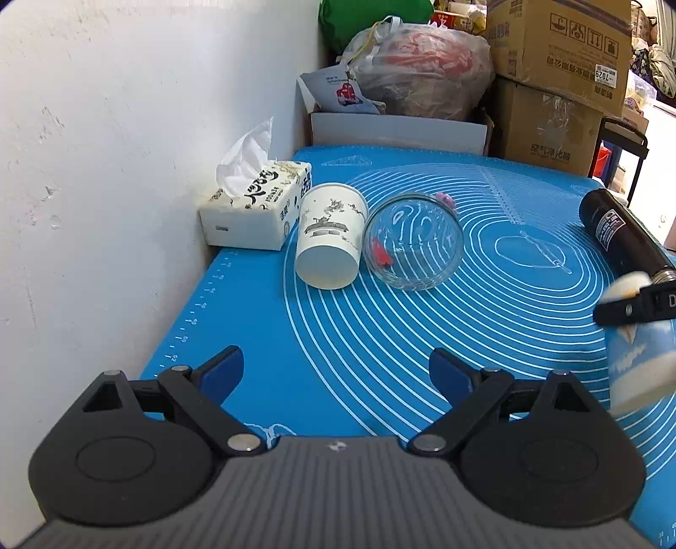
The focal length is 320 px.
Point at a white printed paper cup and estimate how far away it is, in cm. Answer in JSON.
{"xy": [329, 237], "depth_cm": 24.2}
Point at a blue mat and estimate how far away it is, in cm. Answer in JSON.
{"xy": [485, 329], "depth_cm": 23.0}
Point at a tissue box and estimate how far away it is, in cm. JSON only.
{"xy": [254, 206], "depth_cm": 28.9}
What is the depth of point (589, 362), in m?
0.191
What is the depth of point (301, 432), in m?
0.171
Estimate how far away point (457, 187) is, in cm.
44.0
